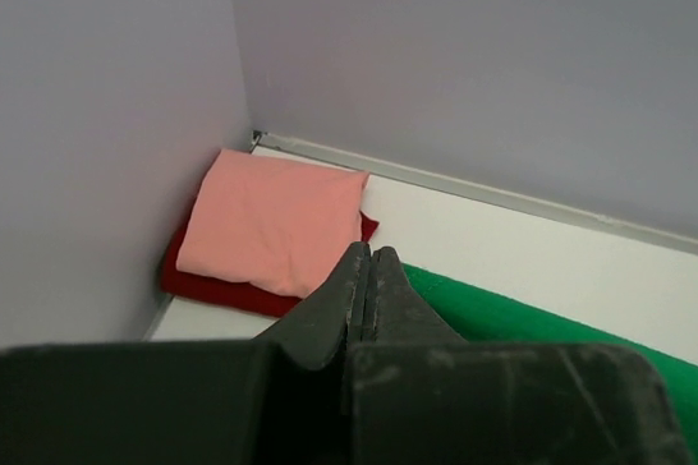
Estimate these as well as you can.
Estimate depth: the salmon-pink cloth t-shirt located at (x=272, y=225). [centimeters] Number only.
67.4
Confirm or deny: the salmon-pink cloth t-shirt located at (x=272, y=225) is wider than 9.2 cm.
yes
